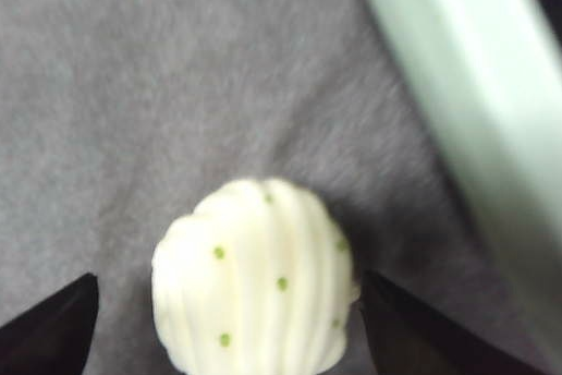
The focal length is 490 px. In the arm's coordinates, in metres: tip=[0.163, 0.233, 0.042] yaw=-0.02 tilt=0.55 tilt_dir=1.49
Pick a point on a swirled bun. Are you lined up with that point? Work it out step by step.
Swirled bun: at (252, 287)
Where the gripper would land: (233, 288)
Gap right in the image ~ 0.004 m
Gap up in the image ~ 0.001 m
Image right, in the arm's axes = (cos(yaw), sin(yaw)) = (cos(-0.02), sin(-0.02)) = (1.000, -0.020)
Image up, in the arm's axes = (-sin(yaw), cos(yaw)) = (0.020, 1.000)
Move = gap right * image right + gap up * image up = 0.004 * (1.000, -0.020) + 0.001 * (0.020, 1.000) = (0.004, 0.001) m
New position = tip + move = (0.163, 0.233) + (0.004, 0.001) = (0.167, 0.234) m
Distance to move = sqrt(0.004**2 + 0.001**2) = 0.004 m
Lined up (within 0.02 m)? 0.004 < 0.02, so yes
